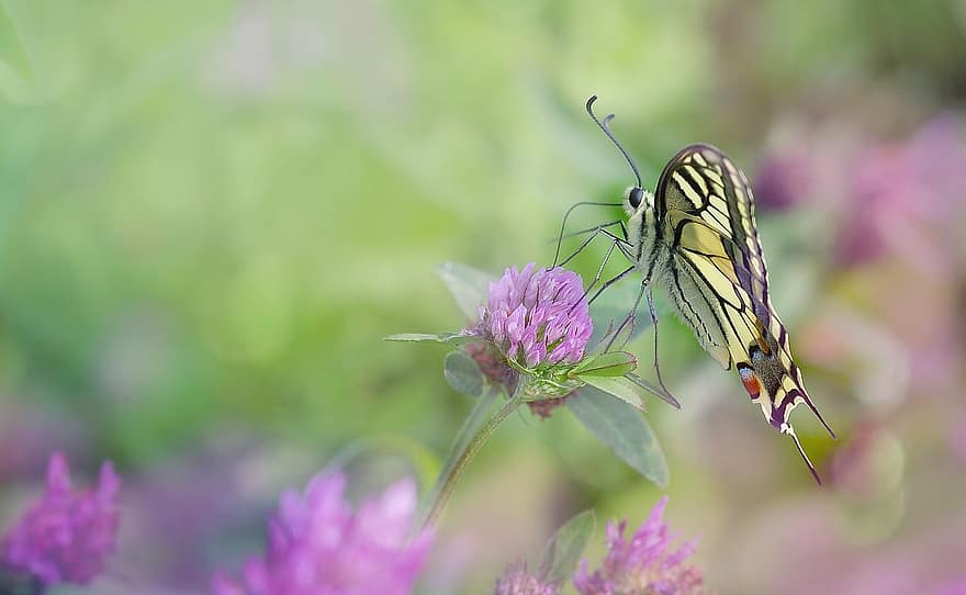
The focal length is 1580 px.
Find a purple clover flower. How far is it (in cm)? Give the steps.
Location: (538, 316)
Endpoints: (487, 303), (593, 330)
Span in the image = √((593 − 487)² + (330 − 303)²) = 109 px
Physical span ≈ 1.7 cm
Distance = focal length × physical span ÷ span in the image = 1580 × 1.7 ÷ 109 = 24.6 cm
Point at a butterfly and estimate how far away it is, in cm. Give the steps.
Location: (711, 273)
Endpoints: (593, 99), (820, 481)
Span in the image = √((820 − 593)² + (481 − 99)²) = 444 px
Physical span ≈ 8.4 cm
Distance = focal length × physical span ÷ span in the image = 1580 × 8.4 ÷ 444 = 29.9 cm
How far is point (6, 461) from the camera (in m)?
0.30
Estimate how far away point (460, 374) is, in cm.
25.8
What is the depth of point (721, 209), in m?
0.30
